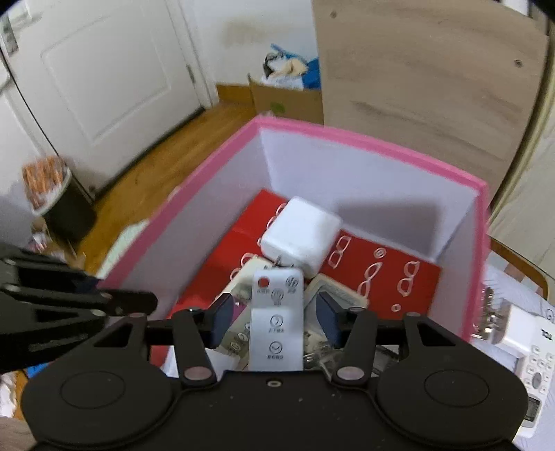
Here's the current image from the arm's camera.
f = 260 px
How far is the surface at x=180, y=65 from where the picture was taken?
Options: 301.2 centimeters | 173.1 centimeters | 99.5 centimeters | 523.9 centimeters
99.5 centimeters
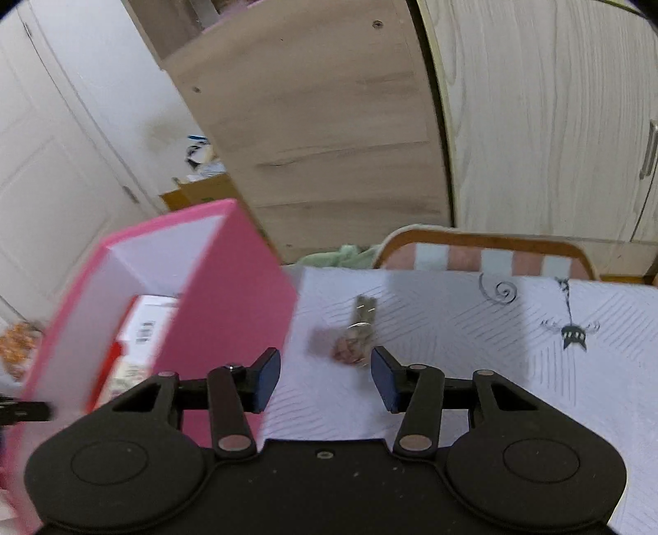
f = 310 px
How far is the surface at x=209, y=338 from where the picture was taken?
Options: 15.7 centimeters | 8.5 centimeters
15.7 centimeters
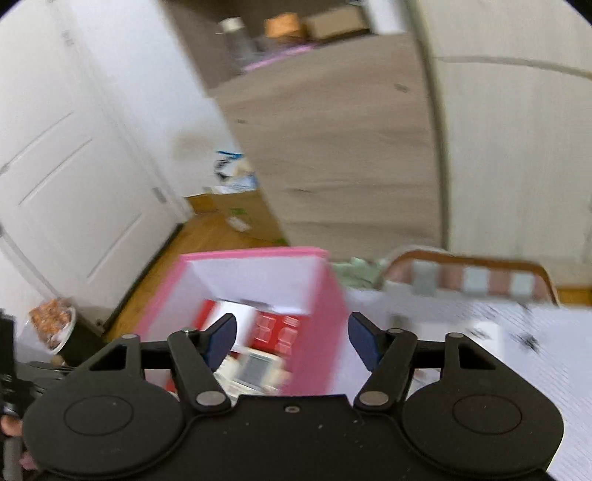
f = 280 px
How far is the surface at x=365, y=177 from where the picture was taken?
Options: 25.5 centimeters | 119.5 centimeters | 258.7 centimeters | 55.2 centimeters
55.2 centimeters
